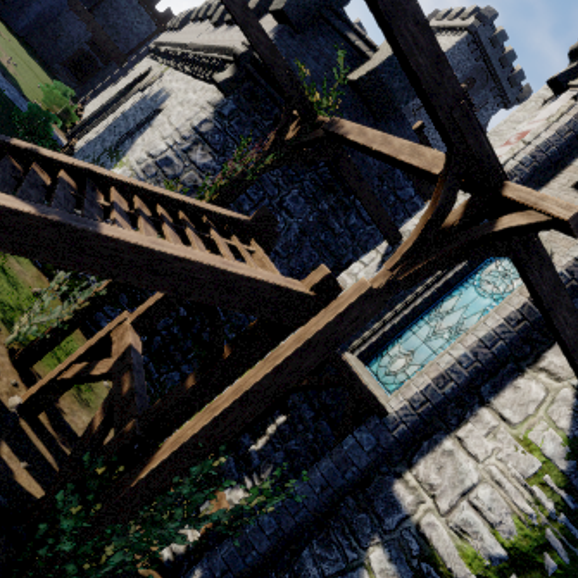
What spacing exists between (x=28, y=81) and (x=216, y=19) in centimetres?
1801

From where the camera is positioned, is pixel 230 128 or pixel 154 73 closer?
pixel 230 128

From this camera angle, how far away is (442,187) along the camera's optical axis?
18.9ft

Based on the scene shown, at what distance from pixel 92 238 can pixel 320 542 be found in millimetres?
5690

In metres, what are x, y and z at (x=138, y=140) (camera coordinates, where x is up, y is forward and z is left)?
(4.96, 17.88, 4.95)

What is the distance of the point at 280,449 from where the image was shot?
10.5m

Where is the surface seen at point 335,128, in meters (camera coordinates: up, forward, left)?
(2.90, 9.65, -0.83)

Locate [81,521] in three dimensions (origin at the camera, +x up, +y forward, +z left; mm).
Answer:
(-2389, 5994, 2154)

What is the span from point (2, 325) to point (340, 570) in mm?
8313

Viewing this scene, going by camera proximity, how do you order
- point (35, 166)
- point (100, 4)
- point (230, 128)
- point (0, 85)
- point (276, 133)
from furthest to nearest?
1. point (100, 4)
2. point (0, 85)
3. point (230, 128)
4. point (276, 133)
5. point (35, 166)

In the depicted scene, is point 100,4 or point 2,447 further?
point 100,4

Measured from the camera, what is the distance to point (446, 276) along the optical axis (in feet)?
35.5

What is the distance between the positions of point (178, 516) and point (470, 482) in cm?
401

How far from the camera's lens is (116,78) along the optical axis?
43.1 m

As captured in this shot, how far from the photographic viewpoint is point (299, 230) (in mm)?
15804

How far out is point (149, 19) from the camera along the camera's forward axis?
5507cm

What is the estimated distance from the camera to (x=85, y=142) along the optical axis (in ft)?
85.3

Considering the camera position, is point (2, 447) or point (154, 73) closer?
point (2, 447)

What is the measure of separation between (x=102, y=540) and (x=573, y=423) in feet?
19.7

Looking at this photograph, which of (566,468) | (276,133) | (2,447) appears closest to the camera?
(566,468)

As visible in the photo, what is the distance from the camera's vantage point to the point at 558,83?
502 inches

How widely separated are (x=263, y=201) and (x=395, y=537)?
9.51 meters

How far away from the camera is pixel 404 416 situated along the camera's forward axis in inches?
339
